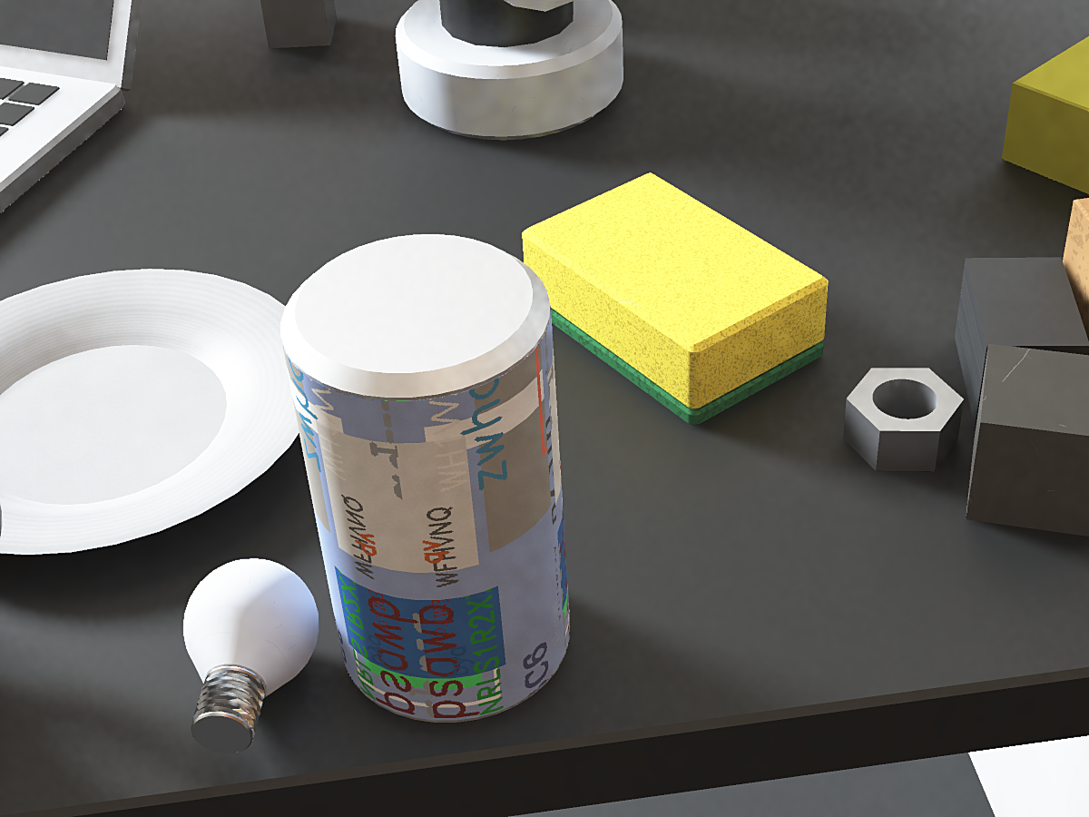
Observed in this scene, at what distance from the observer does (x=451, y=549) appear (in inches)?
15.91

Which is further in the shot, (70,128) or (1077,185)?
(70,128)

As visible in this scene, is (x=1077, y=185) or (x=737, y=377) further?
(x=1077, y=185)

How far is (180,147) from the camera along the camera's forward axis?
0.706 m

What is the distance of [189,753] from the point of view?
0.446 m

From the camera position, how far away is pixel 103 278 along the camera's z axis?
0.605 meters

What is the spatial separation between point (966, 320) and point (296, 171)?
290mm

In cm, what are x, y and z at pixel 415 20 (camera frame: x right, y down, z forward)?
(-5.6, -16.9, 71.1)

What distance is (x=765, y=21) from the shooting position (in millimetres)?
770

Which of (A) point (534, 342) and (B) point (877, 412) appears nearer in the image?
(A) point (534, 342)

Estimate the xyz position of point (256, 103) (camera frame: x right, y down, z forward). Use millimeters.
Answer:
(-130, -137, 734)

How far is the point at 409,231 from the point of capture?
64.5 centimetres

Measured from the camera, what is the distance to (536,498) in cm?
41.2

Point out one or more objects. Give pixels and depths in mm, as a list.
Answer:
- can [434,471]: 388 mm
- sponge [677,296]: 544 mm

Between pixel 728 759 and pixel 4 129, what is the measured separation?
1.420 ft

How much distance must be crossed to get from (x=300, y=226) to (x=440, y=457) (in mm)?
289

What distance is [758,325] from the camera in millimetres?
536

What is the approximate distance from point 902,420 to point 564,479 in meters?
0.109
